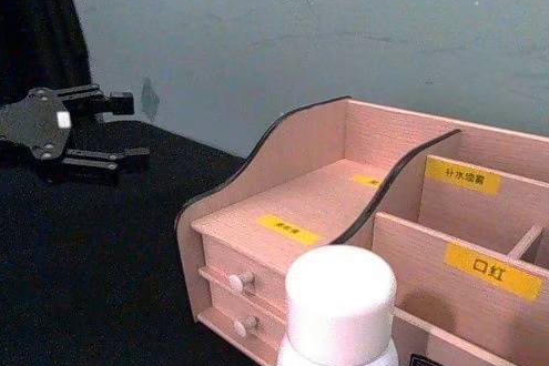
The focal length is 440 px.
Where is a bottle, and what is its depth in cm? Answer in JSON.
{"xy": [336, 362], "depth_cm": 12.6}
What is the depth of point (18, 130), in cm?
31.4
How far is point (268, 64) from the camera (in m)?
0.556
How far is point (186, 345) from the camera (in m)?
0.318
